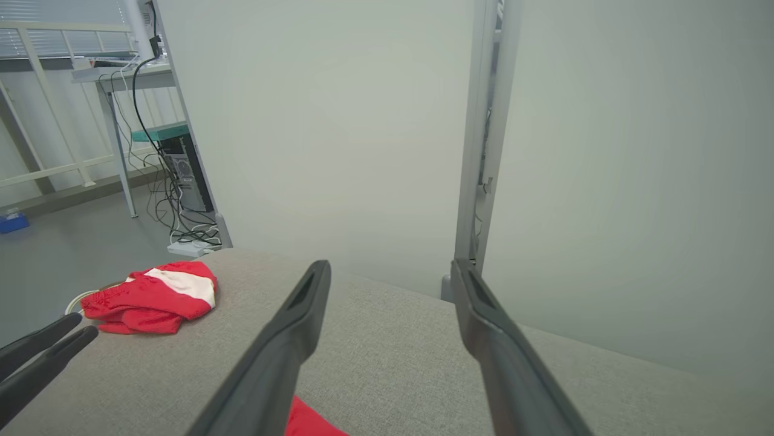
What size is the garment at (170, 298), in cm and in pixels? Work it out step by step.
Actual size ≈ 17.8 cm
Opposite edges: (92, 318), (215, 287)
Apparent size = √((215 - 92)² + (318 - 287)²) = 127 px
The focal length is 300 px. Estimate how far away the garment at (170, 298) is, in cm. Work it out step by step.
Depth = focal length · actual size / apparent size = 300 · 17.8 / 127 = 42.0 cm
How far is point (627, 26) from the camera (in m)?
0.43
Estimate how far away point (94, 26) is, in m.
1.67
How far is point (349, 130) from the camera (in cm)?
73.3
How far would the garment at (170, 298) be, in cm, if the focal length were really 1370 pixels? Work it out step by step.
Depth = focal length · actual size / apparent size = 1370 · 17.8 / 127 = 192.0 cm
